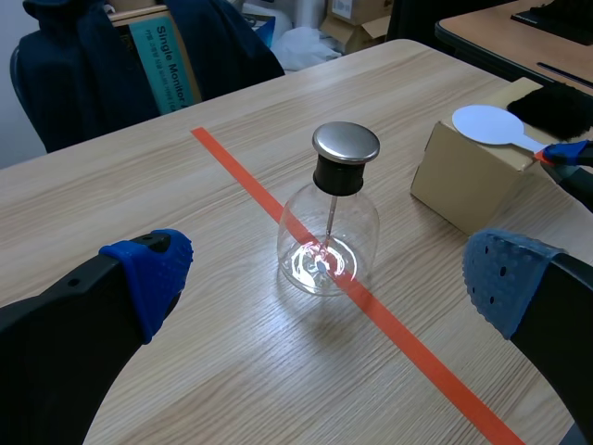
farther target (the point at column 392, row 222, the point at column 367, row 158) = the point at column 392, row 222
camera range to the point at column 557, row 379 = 8cm
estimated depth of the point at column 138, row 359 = 31cm
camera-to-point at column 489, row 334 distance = 33cm
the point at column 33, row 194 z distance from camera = 44cm
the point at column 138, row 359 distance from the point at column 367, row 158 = 25cm
